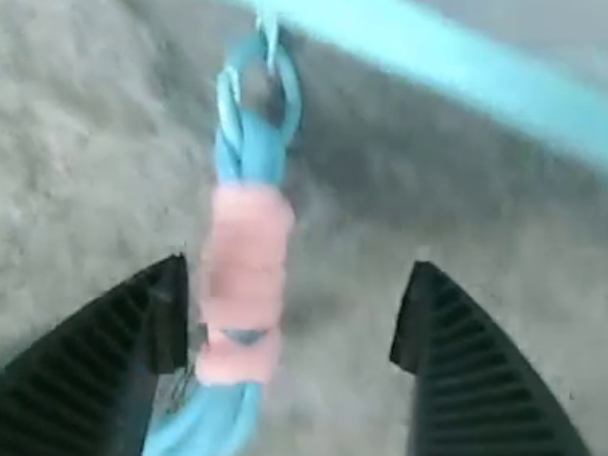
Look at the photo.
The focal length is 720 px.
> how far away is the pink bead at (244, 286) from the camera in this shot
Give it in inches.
5.2
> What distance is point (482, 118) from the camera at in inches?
5.8
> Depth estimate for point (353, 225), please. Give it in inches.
6.3
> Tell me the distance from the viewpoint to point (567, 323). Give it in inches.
6.9
